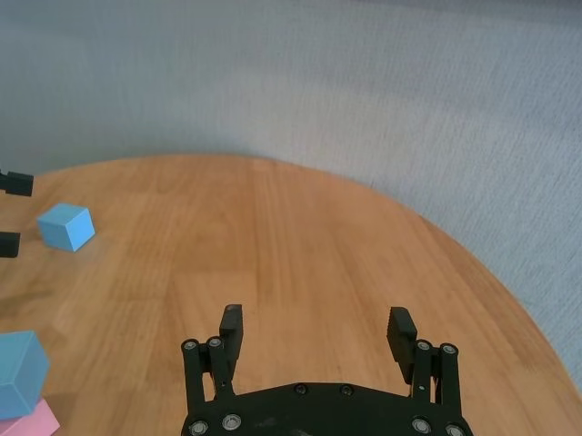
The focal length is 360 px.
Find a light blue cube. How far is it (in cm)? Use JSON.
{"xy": [65, 226], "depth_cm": 31.2}
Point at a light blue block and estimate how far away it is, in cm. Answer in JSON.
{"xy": [25, 363], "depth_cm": 17.6}
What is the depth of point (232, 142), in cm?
53.8
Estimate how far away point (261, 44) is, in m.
0.449
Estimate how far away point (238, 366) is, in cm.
24.8
